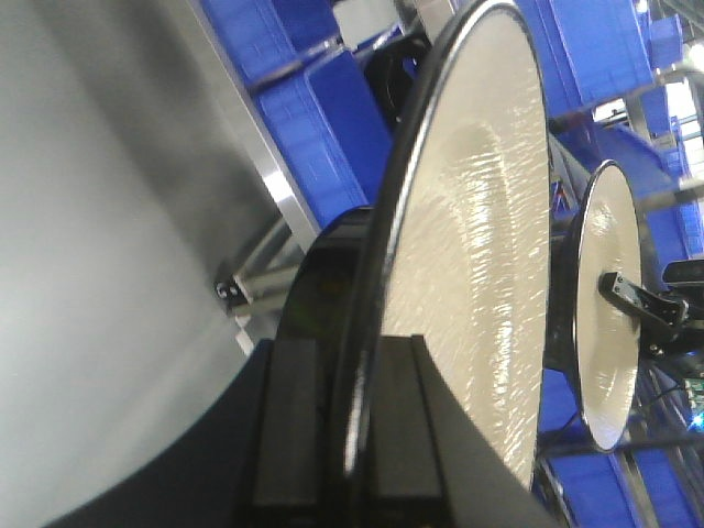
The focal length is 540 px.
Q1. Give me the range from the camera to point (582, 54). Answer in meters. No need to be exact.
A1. It's about 1.31 meters away.

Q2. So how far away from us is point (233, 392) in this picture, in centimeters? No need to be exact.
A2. Roughly 10 centimeters.

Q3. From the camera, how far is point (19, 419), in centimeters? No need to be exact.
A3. I'd estimate 102 centimeters.

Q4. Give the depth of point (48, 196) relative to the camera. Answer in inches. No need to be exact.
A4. Approximately 47 inches.

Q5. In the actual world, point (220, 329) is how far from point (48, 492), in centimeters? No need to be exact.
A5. Roughly 59 centimeters in a straight line.

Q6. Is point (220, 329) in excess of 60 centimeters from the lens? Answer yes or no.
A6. Yes.

